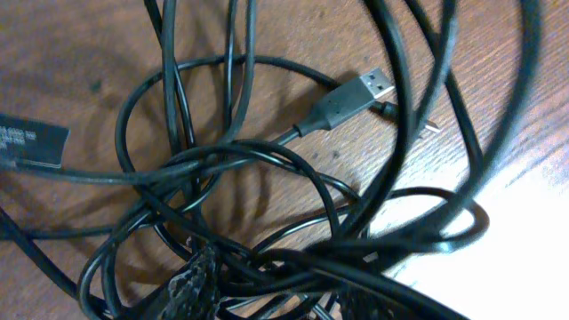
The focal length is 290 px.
<question>Imagine showing someone this image flipped left-to-right; which object would they see farther left, the plug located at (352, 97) or the small black-and-white label tag located at (32, 139)?</question>
<answer>The plug.</answer>
<question>If the robot finishes with the plug and moves on to the small black-and-white label tag located at (32, 139), is its sideways motion in the image to the right or left?</question>
<answer>Left.</answer>
